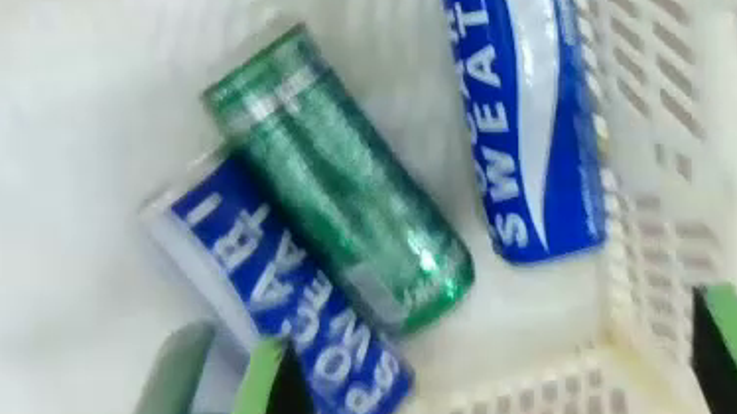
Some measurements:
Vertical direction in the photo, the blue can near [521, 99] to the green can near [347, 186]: down.
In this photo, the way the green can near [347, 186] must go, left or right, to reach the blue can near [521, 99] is right.
